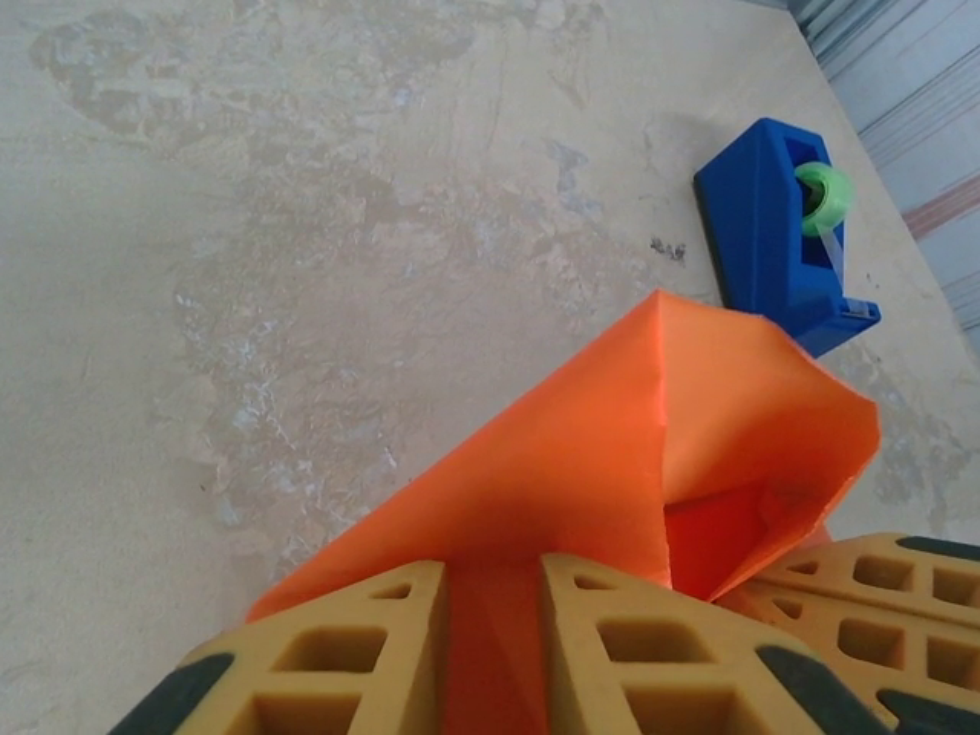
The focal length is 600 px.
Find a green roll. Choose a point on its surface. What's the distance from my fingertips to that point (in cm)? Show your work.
Where the fingertips would meet: at (489, 581), depth ≈ 9.4 cm
Green roll: at (832, 192), depth ≈ 36.7 cm
Forward = object depth - fingertip depth = 36.7 - 9.4 = 27.3 cm
Right of the fingertips ≈ 21.5 cm
Down from the fingertips ≈ -14.1 cm
Distance = √(forward² + right² + down²) = √(27.3² + 21.5² + (-14.1)²) = 37.5 cm
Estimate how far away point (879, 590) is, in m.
0.115
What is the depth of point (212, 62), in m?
0.307
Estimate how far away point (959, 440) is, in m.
0.461
